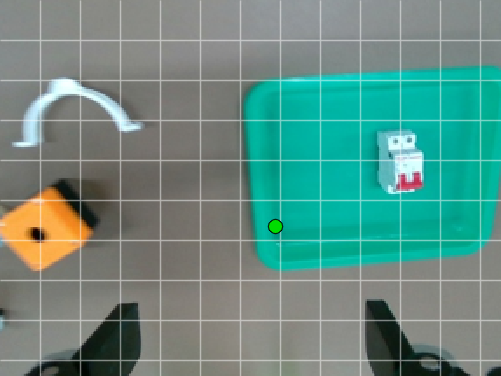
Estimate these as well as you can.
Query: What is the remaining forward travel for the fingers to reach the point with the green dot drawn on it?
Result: 15.1 inches
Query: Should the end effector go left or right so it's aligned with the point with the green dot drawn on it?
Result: right
